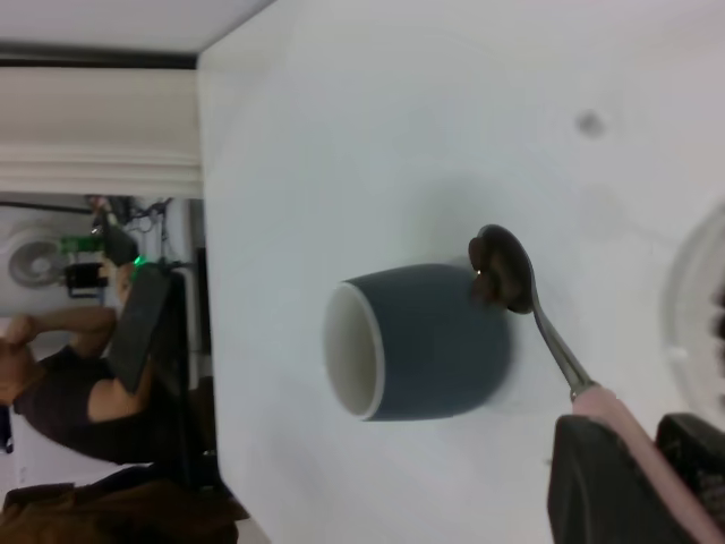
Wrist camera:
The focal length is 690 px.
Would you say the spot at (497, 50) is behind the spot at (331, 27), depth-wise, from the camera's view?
No.

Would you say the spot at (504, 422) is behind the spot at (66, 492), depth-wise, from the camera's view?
No.

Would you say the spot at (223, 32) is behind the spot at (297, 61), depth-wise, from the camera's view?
Yes.

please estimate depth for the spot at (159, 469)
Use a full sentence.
From the viewpoint of this photo, the spot at (159, 469) is 2.160 m away.

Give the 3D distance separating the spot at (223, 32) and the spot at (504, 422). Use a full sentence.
As the crow flies, the spot at (223, 32) to the spot at (504, 422) is 0.604 m.

